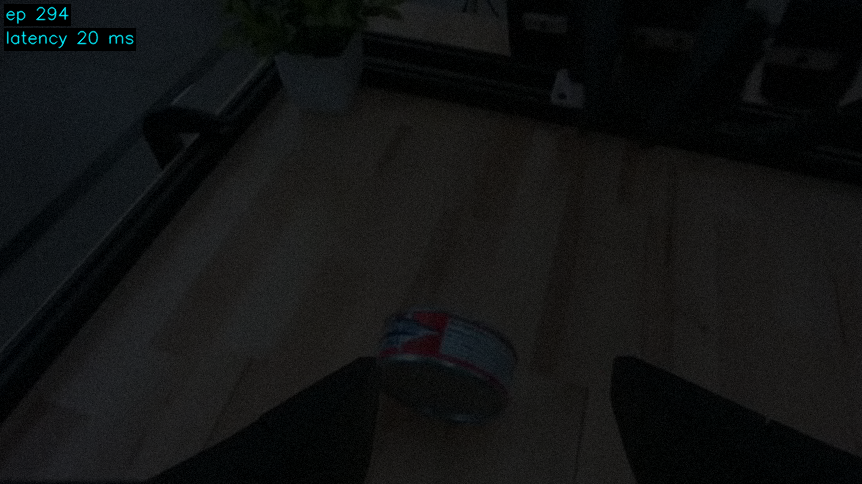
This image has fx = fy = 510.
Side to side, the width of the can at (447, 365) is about 7.8 centimetres.
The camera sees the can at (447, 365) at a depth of 27.0 centimetres.
